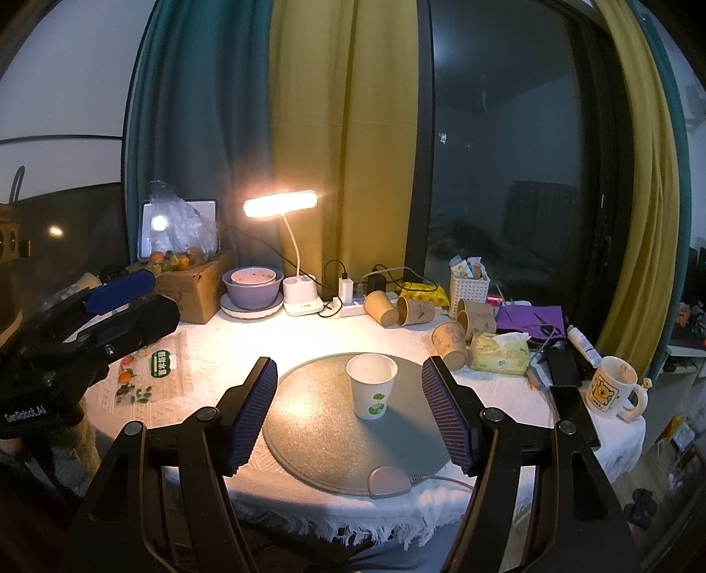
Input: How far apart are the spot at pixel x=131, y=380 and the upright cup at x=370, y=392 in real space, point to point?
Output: 17.6 in.
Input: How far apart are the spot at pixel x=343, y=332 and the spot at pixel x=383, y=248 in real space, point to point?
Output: 10.0 in.
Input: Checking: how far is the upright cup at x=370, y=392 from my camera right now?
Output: 13.6 in.
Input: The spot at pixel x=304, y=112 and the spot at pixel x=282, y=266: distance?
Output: 16.6 in.
